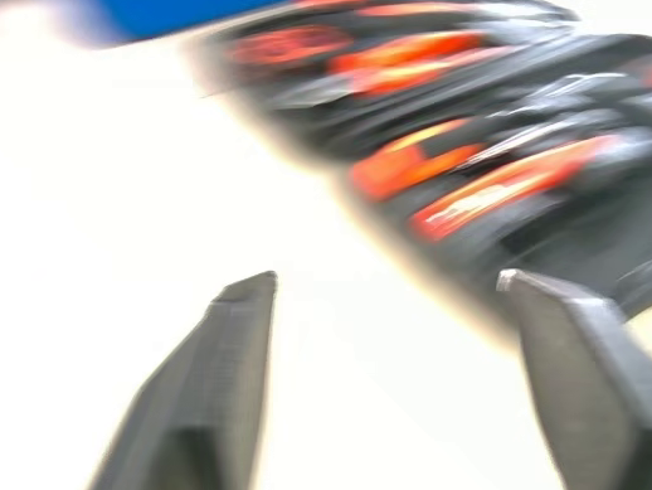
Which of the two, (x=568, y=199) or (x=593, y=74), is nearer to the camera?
(x=568, y=199)

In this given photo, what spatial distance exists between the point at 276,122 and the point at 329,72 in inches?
1.89

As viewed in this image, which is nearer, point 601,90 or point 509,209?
point 509,209

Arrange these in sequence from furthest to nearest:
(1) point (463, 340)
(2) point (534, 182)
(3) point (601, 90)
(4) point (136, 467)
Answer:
(3) point (601, 90)
(2) point (534, 182)
(1) point (463, 340)
(4) point (136, 467)

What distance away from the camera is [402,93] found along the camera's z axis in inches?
10.17

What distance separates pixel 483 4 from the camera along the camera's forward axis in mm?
357

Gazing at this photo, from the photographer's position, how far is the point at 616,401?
0.07 meters

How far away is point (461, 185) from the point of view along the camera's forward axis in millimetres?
212

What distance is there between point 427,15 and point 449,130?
142 mm

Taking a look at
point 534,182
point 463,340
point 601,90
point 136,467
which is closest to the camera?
point 136,467

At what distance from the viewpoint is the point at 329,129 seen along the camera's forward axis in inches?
9.83

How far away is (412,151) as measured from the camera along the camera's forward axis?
0.746 feet

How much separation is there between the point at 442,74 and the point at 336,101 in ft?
0.20

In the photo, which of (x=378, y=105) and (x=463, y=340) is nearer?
(x=463, y=340)

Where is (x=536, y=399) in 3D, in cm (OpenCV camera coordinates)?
(4.2, 3.1, 9.7)

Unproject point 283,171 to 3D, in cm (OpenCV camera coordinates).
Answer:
(-2.0, -3.4, 23.7)

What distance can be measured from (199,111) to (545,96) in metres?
0.19

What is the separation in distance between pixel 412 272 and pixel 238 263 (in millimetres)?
68

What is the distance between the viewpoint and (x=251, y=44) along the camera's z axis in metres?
0.33

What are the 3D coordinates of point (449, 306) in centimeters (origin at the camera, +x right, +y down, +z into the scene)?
(4.4, 2.2, 17.5)

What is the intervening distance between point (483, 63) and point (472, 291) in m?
0.16

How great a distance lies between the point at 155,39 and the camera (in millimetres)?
373

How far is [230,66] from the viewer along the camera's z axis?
1.048 feet
